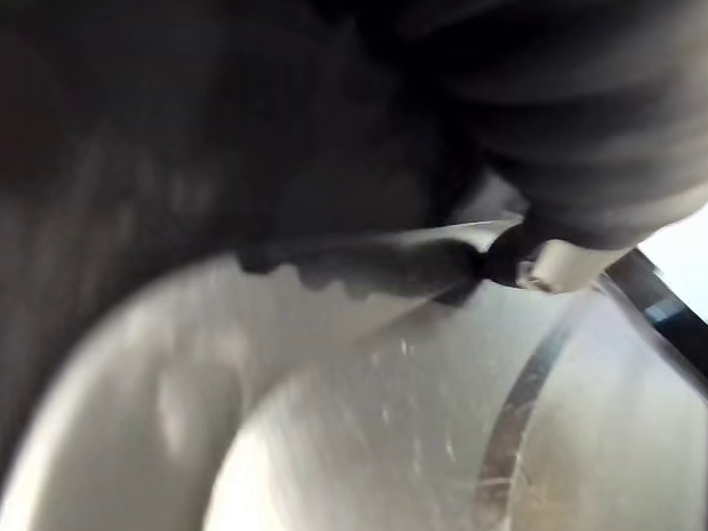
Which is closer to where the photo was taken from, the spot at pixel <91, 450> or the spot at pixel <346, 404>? the spot at pixel <91, 450>
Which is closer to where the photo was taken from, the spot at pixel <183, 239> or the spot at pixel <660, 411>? the spot at pixel <183, 239>
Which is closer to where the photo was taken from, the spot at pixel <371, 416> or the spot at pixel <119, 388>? the spot at pixel <119, 388>
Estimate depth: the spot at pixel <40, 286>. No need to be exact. 79 millimeters
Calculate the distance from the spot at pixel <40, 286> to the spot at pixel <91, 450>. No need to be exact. 37 millimeters
